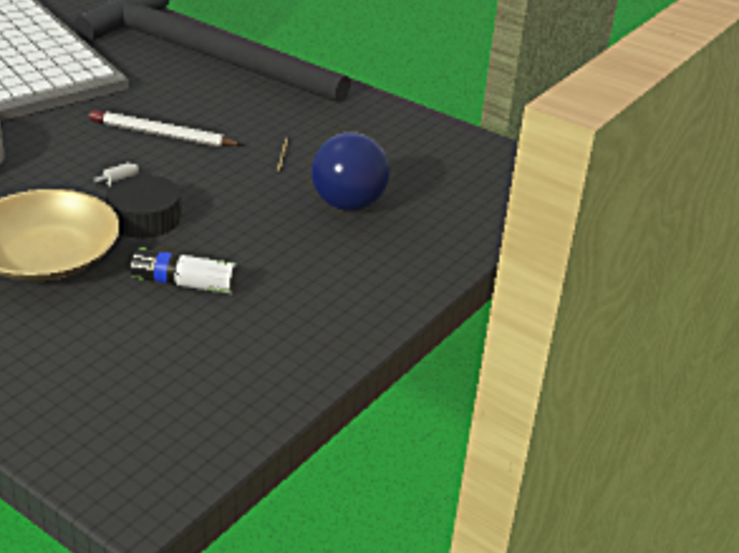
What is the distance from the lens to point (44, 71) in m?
0.98

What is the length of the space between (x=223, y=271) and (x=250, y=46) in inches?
13.60

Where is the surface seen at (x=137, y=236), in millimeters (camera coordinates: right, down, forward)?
(-170, -30, 813)

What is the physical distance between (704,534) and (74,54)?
2.187 feet

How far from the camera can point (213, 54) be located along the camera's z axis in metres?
1.05

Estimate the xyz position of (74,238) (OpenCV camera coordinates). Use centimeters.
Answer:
(-21.3, -2.7, 80.1)

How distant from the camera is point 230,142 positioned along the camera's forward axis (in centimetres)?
92.3

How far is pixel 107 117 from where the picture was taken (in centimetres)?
94.1

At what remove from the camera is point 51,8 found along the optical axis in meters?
1.14

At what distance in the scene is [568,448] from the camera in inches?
15.35

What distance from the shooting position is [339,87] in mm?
992

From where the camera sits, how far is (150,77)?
3.361 feet

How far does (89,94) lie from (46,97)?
0.04 m

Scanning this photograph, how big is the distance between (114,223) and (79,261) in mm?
36

